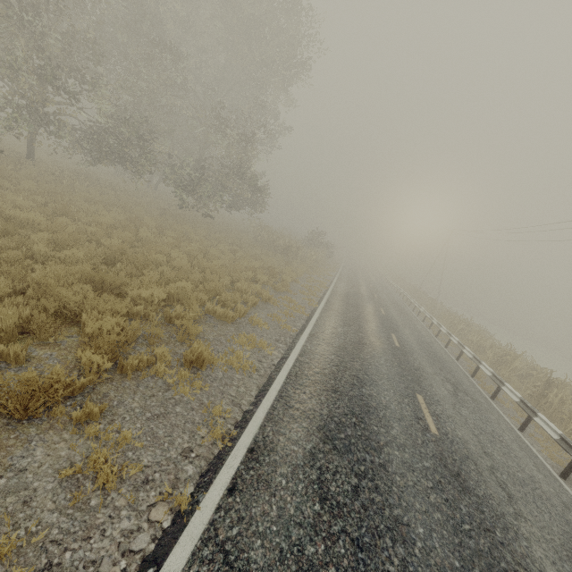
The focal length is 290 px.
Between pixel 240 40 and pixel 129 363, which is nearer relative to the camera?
pixel 129 363

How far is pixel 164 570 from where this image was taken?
2518 millimetres

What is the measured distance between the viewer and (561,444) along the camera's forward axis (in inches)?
302

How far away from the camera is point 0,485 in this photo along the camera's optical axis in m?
2.73

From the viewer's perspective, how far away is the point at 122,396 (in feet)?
14.0

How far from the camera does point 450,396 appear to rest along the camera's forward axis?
9.14 metres

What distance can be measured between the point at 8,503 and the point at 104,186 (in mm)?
19514

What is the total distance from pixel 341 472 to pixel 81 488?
131 inches

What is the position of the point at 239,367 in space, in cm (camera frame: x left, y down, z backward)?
(99, 176, -617)

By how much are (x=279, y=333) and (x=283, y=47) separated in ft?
63.1

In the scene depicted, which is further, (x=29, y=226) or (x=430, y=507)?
(x=29, y=226)

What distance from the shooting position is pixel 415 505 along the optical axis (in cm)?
424

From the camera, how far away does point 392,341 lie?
40.8ft

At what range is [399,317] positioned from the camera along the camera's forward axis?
62.5 ft

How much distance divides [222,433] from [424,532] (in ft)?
10.1

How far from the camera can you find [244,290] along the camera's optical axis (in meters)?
10.9

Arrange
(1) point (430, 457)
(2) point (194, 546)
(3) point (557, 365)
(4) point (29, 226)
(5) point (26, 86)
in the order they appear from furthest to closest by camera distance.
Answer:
1. (3) point (557, 365)
2. (5) point (26, 86)
3. (4) point (29, 226)
4. (1) point (430, 457)
5. (2) point (194, 546)

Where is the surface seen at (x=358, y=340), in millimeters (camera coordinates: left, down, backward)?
(-2718, 2051, -10672)

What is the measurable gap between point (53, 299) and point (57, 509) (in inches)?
145

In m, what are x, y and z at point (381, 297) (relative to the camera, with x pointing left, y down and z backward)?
(-8.28, 0.97, -24.88)

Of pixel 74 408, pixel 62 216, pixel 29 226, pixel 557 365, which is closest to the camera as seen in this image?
pixel 74 408

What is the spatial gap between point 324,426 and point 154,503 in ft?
9.79

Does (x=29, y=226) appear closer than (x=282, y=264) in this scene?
Yes
